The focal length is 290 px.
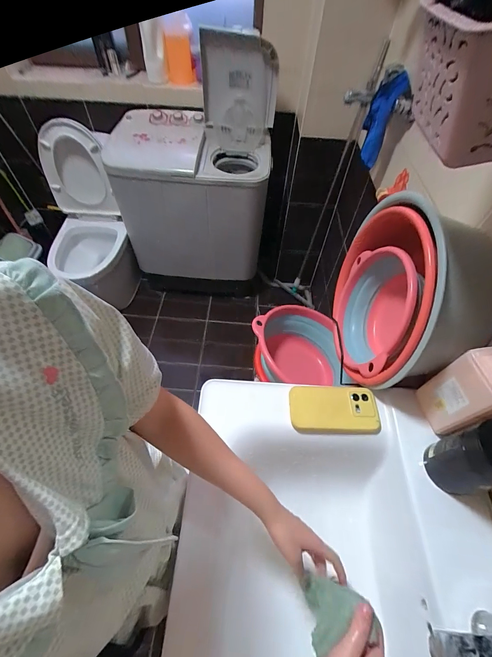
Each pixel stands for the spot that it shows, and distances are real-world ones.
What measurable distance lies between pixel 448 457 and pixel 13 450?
1.832 feet

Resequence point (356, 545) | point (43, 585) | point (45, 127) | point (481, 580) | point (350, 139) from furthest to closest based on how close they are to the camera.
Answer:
point (45, 127) → point (350, 139) → point (356, 545) → point (481, 580) → point (43, 585)

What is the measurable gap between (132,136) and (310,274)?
1.221 m

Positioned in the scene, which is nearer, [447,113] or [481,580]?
[447,113]

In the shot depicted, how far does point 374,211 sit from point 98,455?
26.50 inches

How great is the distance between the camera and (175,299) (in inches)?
73.01

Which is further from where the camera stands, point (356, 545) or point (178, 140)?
point (178, 140)

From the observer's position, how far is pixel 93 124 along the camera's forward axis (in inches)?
57.55

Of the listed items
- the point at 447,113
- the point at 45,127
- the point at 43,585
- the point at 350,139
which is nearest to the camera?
the point at 43,585

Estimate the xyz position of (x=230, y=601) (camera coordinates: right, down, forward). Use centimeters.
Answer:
(-2.5, 42.7, 44.8)

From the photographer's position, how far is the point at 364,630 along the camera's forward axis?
0.310 m

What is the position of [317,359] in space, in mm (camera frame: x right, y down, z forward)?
(269, 118, 1085)

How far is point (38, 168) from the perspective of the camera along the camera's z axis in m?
1.677

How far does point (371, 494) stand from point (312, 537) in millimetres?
169

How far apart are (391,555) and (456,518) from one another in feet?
0.393

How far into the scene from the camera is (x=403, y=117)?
32.59 inches

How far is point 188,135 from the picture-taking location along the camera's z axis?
138.0 cm

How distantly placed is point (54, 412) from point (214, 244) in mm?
1582

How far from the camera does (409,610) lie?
0.429 m

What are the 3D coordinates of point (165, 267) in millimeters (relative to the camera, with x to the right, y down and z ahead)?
(-514, -388, 1826)

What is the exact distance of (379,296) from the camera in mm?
730

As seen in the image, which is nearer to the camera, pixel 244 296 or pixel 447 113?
pixel 447 113

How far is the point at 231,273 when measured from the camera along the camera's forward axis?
1.873 metres
